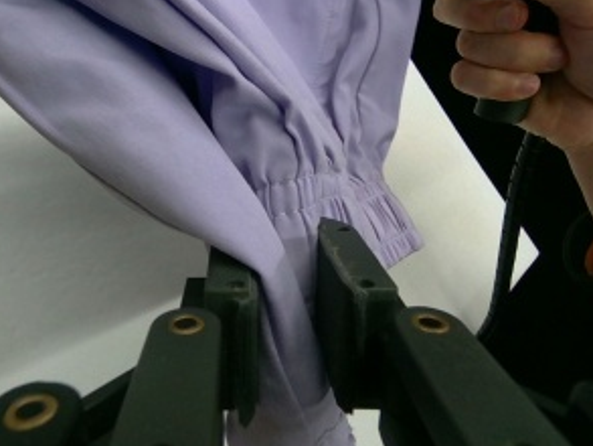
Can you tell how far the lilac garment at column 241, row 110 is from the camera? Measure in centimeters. about 9.6 cm
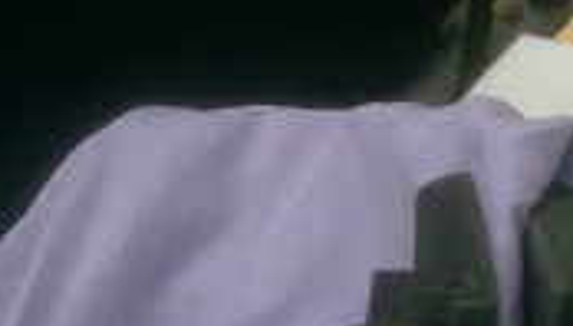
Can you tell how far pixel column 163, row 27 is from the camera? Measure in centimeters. about 113.6 cm
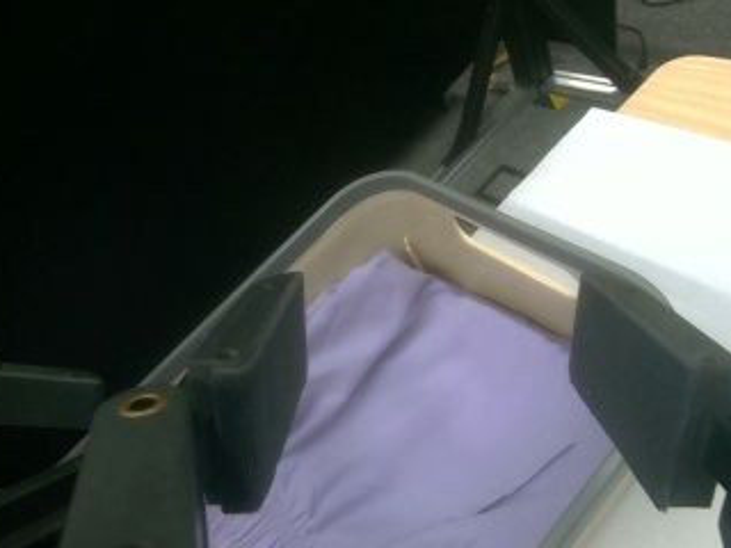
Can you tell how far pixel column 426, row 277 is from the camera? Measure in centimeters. about 29.9 cm
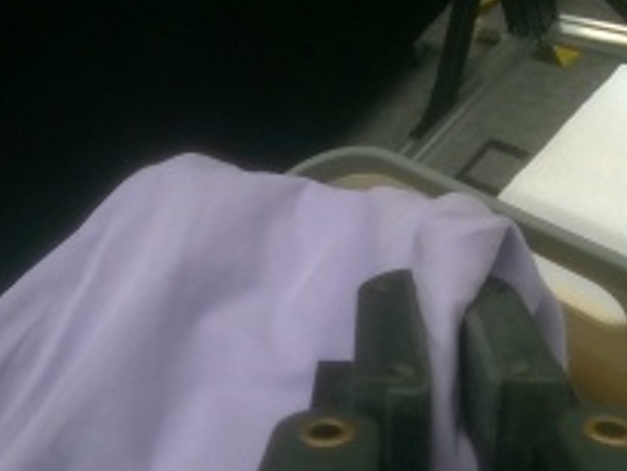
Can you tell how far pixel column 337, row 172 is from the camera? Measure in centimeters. about 27.5 cm
